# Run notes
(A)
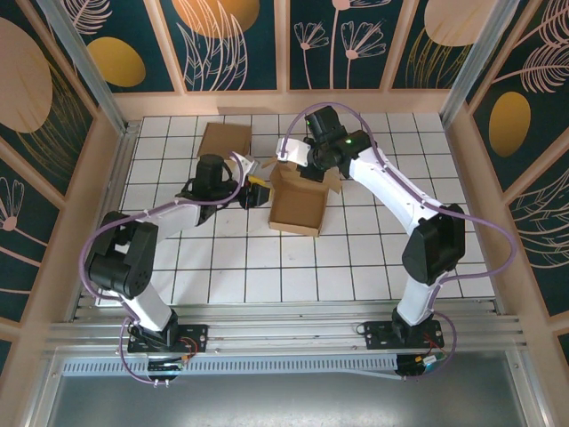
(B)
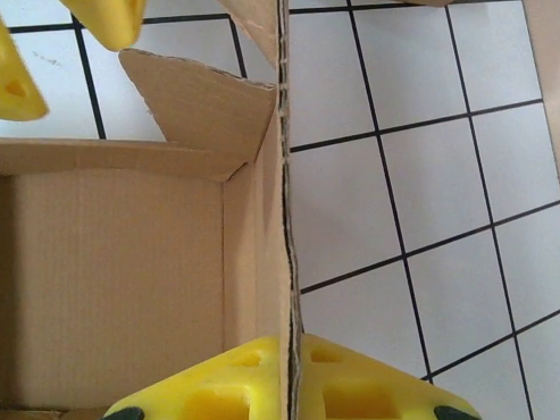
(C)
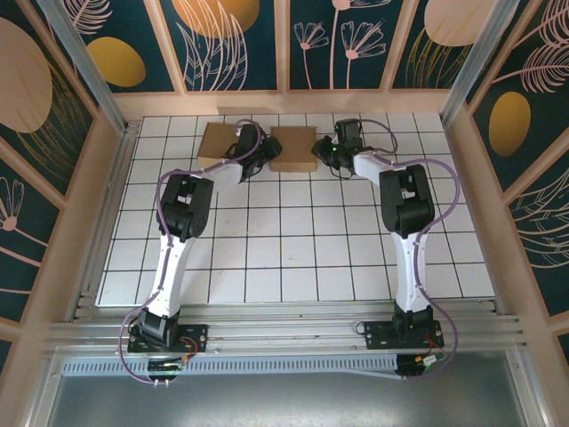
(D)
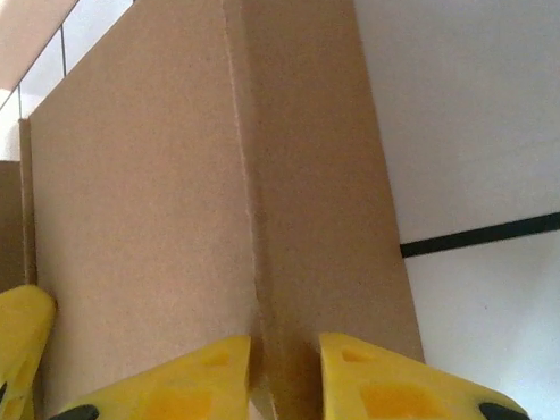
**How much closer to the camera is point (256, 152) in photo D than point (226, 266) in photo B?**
19.4cm

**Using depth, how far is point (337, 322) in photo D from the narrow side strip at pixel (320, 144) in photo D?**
4.1cm

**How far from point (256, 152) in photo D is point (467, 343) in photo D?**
7.2cm

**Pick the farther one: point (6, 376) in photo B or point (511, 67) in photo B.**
Point (511, 67) in photo B

